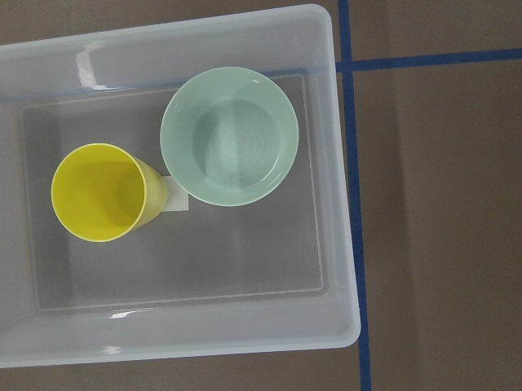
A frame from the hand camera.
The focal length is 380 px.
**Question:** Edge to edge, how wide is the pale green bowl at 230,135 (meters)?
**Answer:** 0.120

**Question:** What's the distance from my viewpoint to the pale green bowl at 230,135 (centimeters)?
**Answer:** 36.6

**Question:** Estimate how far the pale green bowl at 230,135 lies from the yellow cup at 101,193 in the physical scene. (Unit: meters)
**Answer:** 0.131

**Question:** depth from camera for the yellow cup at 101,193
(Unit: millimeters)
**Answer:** 351

